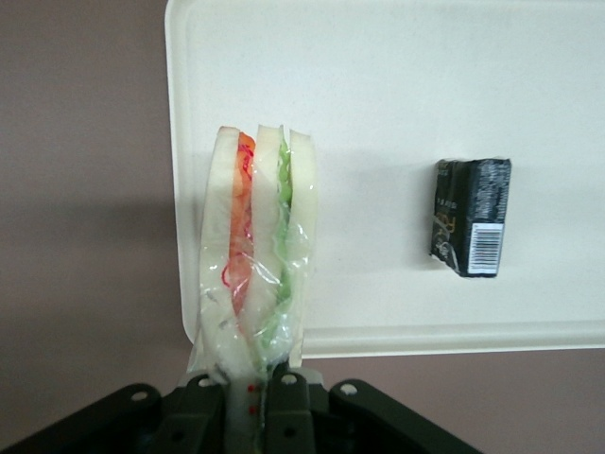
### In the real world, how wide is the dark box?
48mm, roughly.

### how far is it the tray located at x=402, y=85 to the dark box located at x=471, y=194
92mm

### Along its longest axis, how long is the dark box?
Around 70mm, longest side.

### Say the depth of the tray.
The camera is 253mm from the tray.

